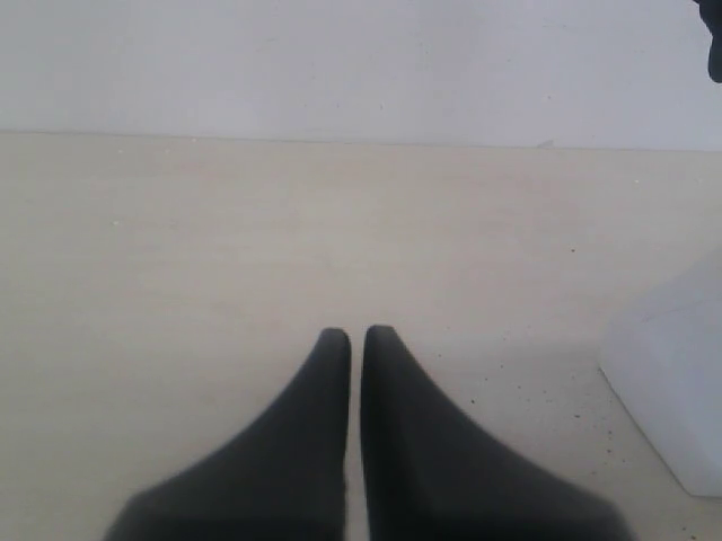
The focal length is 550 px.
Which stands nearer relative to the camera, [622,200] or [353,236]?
[353,236]

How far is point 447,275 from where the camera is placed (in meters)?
0.490

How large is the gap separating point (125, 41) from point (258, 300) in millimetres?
378

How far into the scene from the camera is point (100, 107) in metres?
0.674

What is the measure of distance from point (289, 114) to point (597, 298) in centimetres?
42.0

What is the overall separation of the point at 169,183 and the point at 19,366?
271 millimetres

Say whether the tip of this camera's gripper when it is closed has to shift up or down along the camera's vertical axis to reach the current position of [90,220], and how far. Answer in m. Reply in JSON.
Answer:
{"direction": "up", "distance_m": 0.056}

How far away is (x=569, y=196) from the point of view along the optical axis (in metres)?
0.633

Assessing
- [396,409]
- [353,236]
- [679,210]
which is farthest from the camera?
[679,210]

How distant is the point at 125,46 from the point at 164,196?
196 millimetres

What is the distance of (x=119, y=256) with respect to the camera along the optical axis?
0.484 meters

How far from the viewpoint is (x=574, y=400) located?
379 mm

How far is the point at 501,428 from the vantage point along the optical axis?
35.5cm

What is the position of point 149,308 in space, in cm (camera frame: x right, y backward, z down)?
(-16.2, -43.1, 4.9)

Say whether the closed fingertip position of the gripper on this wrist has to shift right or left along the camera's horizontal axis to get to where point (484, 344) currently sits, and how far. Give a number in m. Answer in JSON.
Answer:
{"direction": "right", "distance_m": 0.093}

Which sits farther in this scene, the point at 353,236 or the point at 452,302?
the point at 353,236

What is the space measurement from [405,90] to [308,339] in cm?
39.6

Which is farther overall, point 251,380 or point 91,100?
point 91,100

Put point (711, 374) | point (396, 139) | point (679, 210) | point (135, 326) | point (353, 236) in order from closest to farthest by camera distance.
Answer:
point (711, 374)
point (135, 326)
point (353, 236)
point (679, 210)
point (396, 139)

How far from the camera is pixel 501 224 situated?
0.572 meters

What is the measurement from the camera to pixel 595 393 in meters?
0.385

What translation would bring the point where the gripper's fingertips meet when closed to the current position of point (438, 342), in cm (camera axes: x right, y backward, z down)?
(5.8, -29.8, 4.1)

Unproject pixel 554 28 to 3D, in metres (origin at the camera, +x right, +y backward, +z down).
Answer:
(0.233, -0.667, -0.258)

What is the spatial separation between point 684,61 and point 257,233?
575 mm

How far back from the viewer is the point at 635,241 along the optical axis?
0.558 meters

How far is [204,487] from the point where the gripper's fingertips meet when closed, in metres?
0.064

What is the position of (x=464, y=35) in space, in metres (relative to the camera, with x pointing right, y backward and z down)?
(0.125, -0.660, -0.248)
